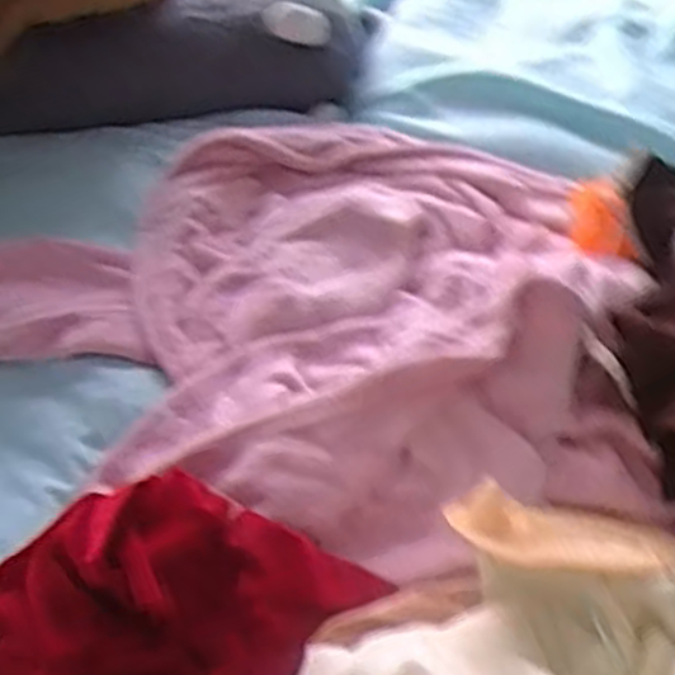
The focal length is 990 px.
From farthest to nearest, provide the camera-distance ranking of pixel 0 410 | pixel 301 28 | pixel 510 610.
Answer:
pixel 301 28 → pixel 0 410 → pixel 510 610

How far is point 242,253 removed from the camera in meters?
0.897

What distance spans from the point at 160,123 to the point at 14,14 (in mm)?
176

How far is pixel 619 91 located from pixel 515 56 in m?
0.121

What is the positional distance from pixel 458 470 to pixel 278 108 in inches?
22.18

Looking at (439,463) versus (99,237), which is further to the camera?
(99,237)

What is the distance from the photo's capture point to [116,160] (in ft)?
3.478

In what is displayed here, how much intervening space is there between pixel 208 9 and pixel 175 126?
13.0cm

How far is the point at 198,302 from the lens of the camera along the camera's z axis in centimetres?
85.4

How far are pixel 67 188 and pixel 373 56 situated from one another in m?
0.379

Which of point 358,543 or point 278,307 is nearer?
point 358,543

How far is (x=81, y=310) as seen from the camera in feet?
2.848

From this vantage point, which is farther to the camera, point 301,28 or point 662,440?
point 301,28

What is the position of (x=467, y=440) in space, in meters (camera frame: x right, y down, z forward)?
(0.089, 0.071, 0.675)

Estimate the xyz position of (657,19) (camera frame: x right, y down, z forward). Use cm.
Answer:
(36.2, -35.9, 112.8)

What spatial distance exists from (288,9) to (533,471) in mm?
597

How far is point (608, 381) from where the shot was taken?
2.350 ft

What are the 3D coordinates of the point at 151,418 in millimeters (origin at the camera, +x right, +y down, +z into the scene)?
(-144, 63, 766)

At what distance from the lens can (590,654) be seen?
54.4 centimetres

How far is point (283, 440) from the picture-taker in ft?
2.259

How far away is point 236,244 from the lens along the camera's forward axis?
2.999ft

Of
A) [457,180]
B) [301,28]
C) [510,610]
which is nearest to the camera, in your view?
[510,610]

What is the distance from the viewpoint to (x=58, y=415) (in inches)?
31.38
